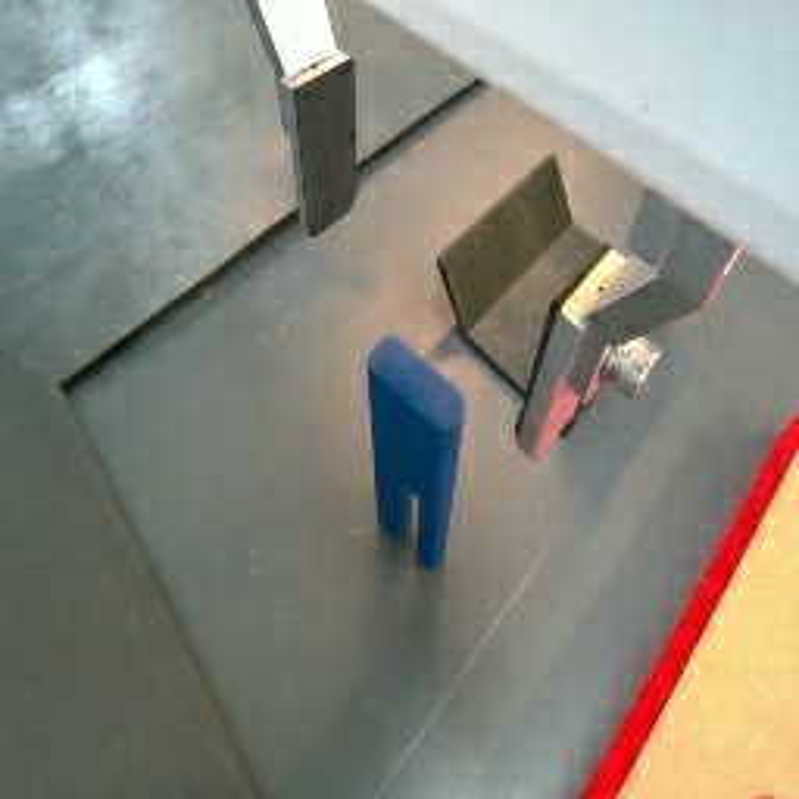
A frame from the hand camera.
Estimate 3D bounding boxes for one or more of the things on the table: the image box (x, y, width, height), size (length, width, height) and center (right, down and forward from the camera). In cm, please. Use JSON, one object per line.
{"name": "blue plastic block", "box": [368, 337, 97, 231], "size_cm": [4.0, 1.6, 10.1], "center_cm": [0.6, 2.7, 21.7]}

